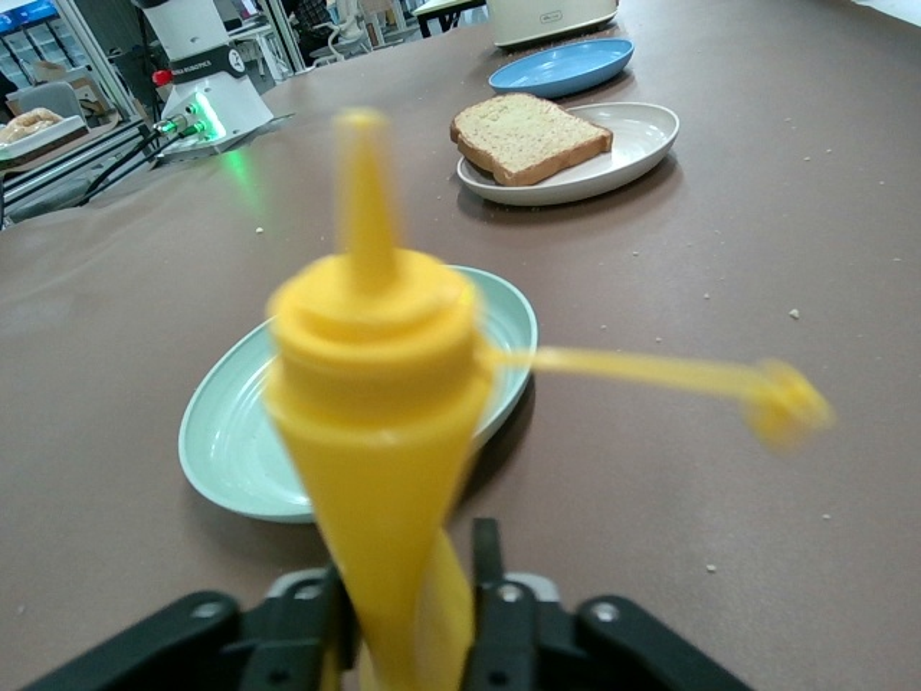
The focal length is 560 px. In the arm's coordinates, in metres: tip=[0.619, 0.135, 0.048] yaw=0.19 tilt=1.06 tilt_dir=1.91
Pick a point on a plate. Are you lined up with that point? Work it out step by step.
Plate: pixel (235, 461)
Where the gripper would land if it went straight down: (474, 637)
Gap right in the image ≈ -0.120 m
Gap up in the image ≈ 0.100 m
Image right, in the arm's axes = (cos(yaw), sin(yaw)) = (cos(0.19), sin(0.19)) = (0.982, 0.189)
Image up, in the arm's axes = (-sin(yaw), cos(yaw)) = (-0.189, 0.982)
Move = gap right × image right + gap up × image up = -0.120 × (0.982, 0.189) + 0.100 × (-0.189, 0.982) = (-0.137, 0.076) m
Goal = tip + move = (0.619, 0.135) + (-0.137, 0.076) = (0.482, 0.211) m
Distance to move = √((-0.137)² + 0.076²) = 0.157 m
Lined up (within 0.02 m)? 0.157 ≥ 0.02, so no
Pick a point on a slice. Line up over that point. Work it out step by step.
Slice: pixel (520, 137)
Where the gripper would land if it went straight down: (474, 637)
Gap right in the image ≈ 0.066 m
Gap up in the image ≈ 0.440 m
Image right, in the arm's axes = (cos(yaw), sin(yaw)) = (cos(0.19), sin(0.19)) = (0.982, 0.189)
Image up, in the arm's axes = (-sin(yaw), cos(yaw)) = (-0.189, 0.982)
Move = gap right × image right + gap up × image up = 0.066 × (0.982, 0.189) + 0.440 × (-0.189, 0.982) = (-0.018, 0.445) m
Goal = tip + move = (0.619, 0.135) + (-0.018, 0.445) = (0.601, 0.580) m
Distance to move = √((-0.018)² + 0.445²) = 0.445 m
Lined up to begin with (within 0.02 m)? 0.445 ≥ 0.02, so no
